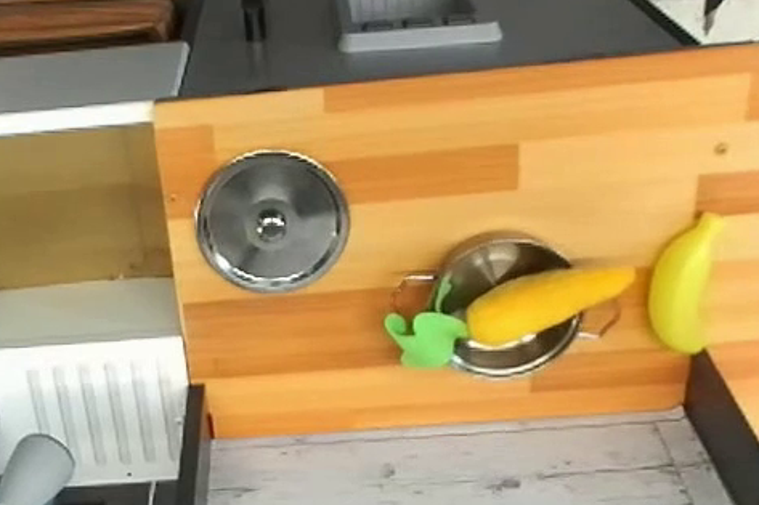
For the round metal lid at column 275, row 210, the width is 9.7 cm.
